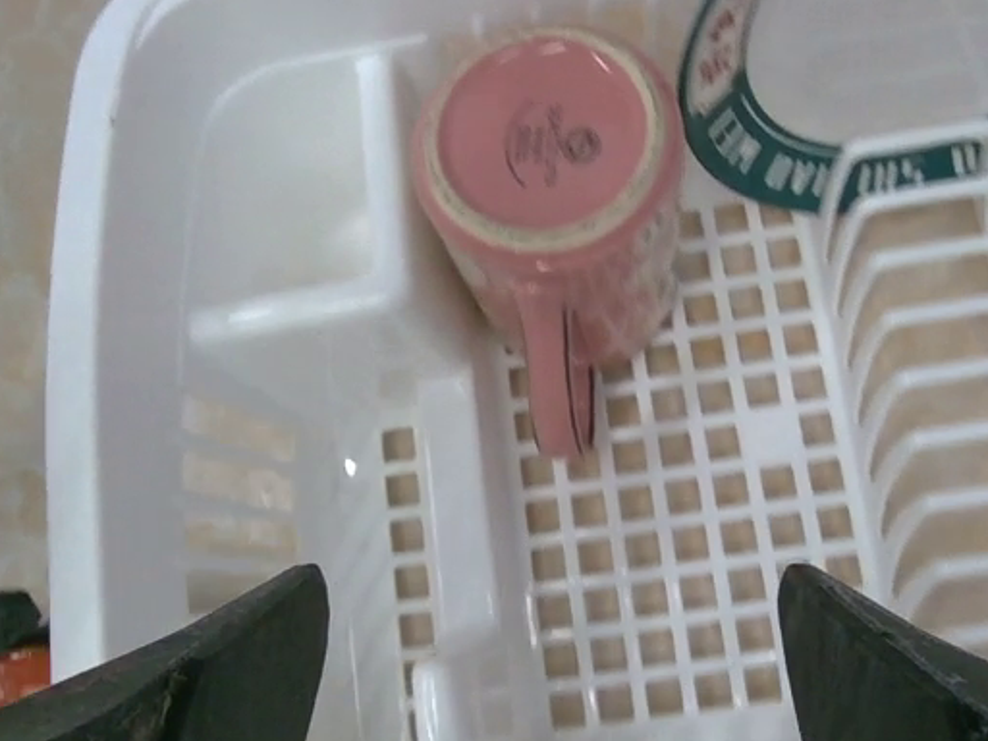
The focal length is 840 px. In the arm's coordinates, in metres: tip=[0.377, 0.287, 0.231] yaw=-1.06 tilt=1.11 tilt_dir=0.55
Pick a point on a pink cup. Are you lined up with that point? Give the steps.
Pink cup: pixel (548, 130)
Spot straight below the gripper: (596, 630)
Gap right in the picture ~ -0.010 m
Gap up in the picture ~ 0.146 m
Picture right, in the arm's axes = (cos(yaw), sin(yaw)) = (cos(-1.06), sin(-1.06)) = (0.489, -0.872)
Picture up, in the arm's axes = (-sin(yaw), cos(yaw)) = (0.872, 0.489)
Move = gap right * picture right + gap up * picture up = -0.010 * (0.489, -0.872) + 0.146 * (0.872, 0.489) = (0.122, 0.080) m
New position = tip + move = (0.377, 0.287) + (0.122, 0.080) = (0.499, 0.367) m
Distance to move = sqrt(0.122**2 + 0.080**2) = 0.146 m
Lined up (within 0.02 m)? 0.146 >= 0.02, so no
